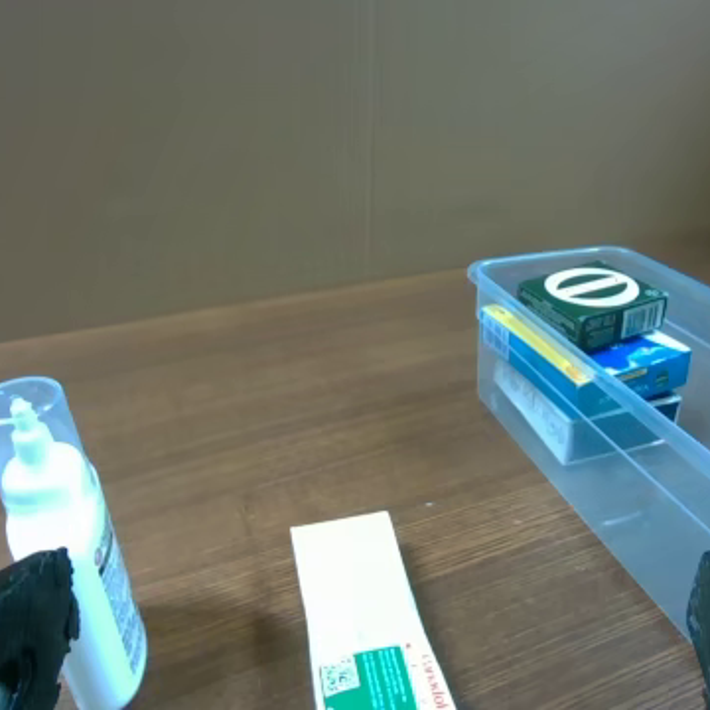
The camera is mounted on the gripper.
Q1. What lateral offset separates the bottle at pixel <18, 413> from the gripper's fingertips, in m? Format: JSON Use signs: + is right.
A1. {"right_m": -0.121}

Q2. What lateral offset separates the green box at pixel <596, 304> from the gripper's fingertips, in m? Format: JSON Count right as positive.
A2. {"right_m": 0.121}

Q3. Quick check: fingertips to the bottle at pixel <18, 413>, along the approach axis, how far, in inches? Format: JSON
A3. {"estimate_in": 4.3}

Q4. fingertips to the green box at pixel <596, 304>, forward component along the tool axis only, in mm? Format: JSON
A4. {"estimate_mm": 276}

